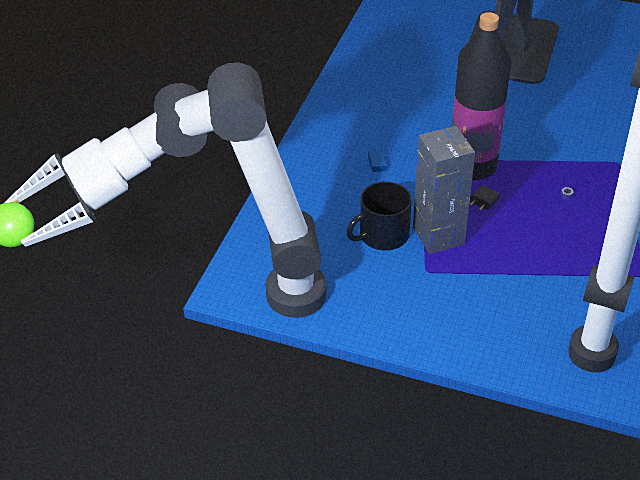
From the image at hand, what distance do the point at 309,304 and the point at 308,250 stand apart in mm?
115

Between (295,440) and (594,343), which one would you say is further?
(295,440)

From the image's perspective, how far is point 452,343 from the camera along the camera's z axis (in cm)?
168.4

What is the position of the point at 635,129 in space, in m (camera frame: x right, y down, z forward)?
(0.375, -0.131, 1.296)

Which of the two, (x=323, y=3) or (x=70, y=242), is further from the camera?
(x=323, y=3)

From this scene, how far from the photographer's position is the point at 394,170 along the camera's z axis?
6.466ft

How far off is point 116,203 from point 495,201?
4.948 feet

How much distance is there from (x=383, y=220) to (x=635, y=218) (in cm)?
48.1

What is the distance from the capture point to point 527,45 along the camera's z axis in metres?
2.22

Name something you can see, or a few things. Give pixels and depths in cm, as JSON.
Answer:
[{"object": "block", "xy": [377, 160], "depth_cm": 196.8}, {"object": "bottle", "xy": [482, 94], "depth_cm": 181.2}]

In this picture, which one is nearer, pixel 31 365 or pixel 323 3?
pixel 31 365

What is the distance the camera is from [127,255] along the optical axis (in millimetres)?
2964

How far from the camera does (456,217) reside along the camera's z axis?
1.78 metres

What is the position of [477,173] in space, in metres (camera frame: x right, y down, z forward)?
(0.279, -0.118, 1.935)

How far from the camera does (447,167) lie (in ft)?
5.54

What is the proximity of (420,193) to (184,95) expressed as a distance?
0.44 m

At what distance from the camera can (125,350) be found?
8.953 feet

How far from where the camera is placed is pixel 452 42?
2.25 metres
